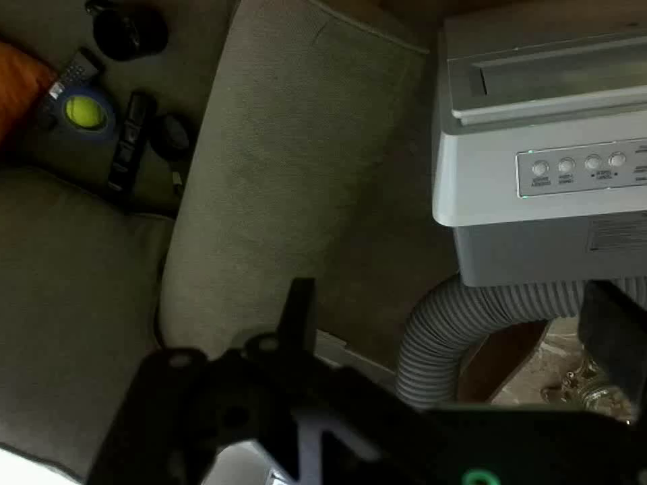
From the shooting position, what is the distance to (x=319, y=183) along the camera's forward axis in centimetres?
70.3

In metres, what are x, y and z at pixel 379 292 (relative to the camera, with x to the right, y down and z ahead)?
(0.188, 0.165, 1.635)

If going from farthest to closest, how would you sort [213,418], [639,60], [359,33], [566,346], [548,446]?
[566,346] > [359,33] > [639,60] > [213,418] > [548,446]

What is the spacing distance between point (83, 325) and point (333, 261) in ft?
1.50

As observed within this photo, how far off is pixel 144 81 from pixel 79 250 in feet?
1.11

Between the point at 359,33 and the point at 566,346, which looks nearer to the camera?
the point at 359,33

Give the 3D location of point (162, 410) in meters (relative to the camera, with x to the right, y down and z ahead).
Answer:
(-0.030, 0.031, 0.094)

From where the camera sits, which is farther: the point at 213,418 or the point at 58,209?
the point at 58,209

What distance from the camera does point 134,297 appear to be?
947 millimetres

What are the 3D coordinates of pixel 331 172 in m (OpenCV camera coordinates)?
(0.011, -0.099, 0.695)

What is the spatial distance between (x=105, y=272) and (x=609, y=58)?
2.860 ft

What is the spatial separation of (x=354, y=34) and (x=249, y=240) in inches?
13.18

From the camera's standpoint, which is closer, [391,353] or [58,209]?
[58,209]

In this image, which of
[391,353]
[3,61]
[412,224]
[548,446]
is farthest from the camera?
[391,353]

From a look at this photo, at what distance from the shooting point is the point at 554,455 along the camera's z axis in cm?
8.2

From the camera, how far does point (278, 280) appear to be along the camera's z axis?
0.80 m

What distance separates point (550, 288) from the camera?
78.9 cm

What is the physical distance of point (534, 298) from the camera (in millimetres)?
809

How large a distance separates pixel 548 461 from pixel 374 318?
1.64 metres

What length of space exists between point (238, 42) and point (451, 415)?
0.68m

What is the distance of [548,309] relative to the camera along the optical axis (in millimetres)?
814

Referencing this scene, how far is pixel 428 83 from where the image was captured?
2.443 ft

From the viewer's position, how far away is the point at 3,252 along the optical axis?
90.9cm
